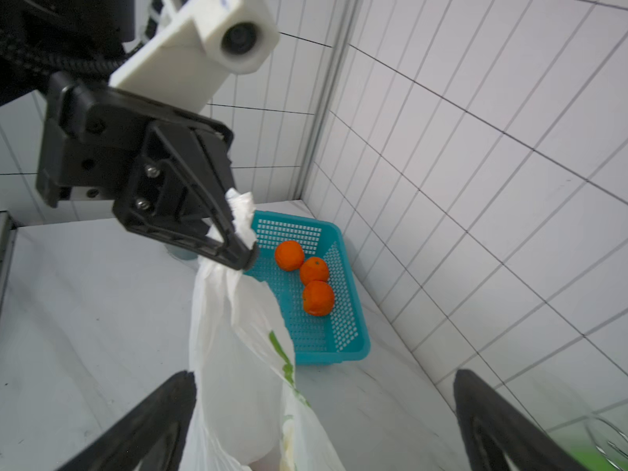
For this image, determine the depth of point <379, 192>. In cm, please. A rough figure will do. Around 66 centimetres.
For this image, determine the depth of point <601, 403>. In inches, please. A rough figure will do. Around 14 inches.
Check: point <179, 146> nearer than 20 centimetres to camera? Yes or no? Yes.
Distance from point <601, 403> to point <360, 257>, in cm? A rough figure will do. Around 50 centimetres.
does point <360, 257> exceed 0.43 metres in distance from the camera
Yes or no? Yes.
